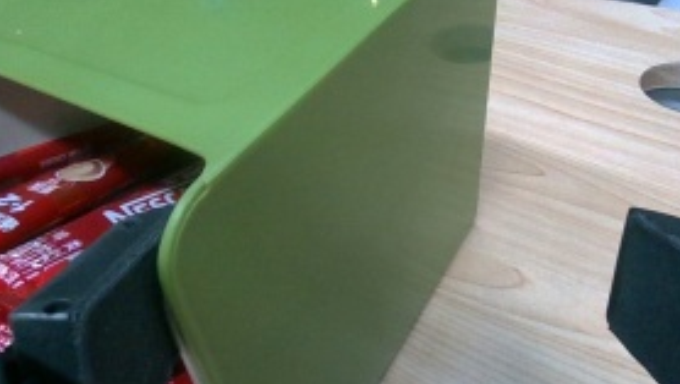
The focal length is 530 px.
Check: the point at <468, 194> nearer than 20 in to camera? yes
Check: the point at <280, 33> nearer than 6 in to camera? yes
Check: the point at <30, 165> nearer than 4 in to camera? no
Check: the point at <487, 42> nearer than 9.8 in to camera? yes
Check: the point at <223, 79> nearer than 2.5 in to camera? no
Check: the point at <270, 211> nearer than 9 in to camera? yes
